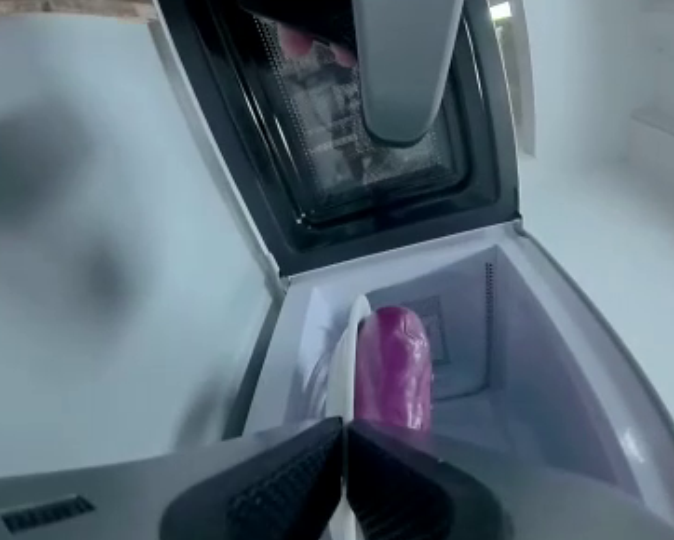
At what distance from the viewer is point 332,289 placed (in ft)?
0.913

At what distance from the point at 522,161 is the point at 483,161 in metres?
2.664

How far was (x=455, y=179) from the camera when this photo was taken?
0.736 feet

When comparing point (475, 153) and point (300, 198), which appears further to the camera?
point (300, 198)

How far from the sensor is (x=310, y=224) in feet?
0.857

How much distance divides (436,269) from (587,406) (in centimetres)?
16.6

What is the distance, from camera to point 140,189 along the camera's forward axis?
0.161 metres

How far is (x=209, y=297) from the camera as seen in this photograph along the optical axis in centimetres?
20.3

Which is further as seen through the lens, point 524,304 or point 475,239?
point 475,239

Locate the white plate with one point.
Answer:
(350, 367)

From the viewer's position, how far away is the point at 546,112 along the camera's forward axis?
179.4 cm

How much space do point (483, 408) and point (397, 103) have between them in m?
0.420

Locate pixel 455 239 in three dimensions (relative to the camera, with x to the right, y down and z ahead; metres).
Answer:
(0.108, -0.029, 0.244)

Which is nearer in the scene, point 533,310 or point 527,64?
point 533,310

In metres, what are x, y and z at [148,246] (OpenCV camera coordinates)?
(-0.119, -0.015, 0.159)

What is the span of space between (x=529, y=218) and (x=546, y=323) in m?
2.026

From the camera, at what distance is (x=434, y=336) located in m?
0.347

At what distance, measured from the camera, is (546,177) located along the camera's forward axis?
2.013 metres
